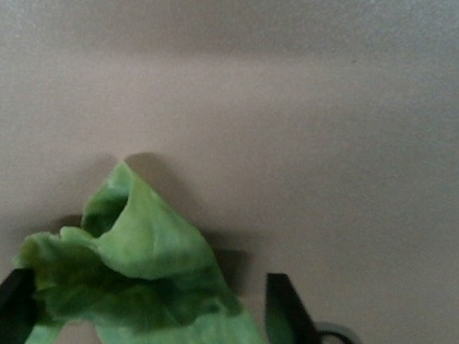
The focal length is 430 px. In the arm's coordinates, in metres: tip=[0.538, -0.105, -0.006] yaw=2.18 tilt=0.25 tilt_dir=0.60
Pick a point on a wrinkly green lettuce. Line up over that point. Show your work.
Wrinkly green lettuce: pixel (136, 272)
Spot straight below the gripper: (150, 295)
Offset right in the picture ≈ -0.001 m
Offset up in the picture ≈ 0.034 m
Picture right, in the arm's axes = (cos(yaw), sin(yaw)) = (cos(2.18), sin(2.18)) = (-0.572, 0.820)
Picture up, in the arm's axes = (-sin(yaw), cos(yaw)) = (-0.820, -0.572)
Move = offset right × picture right + offset up × picture up = -0.001 × (-0.572, 0.820) + 0.034 × (-0.820, -0.572) = (-0.027, -0.020) m
Target = tip + move = (0.538, -0.105) + (-0.027, -0.020) = (0.511, -0.125) m
Length of the move = √((-0.027)² + (-0.020)²) = 0.034 m
Lined up already (within 0.02 m)? 0.034 ≥ 0.02, so no
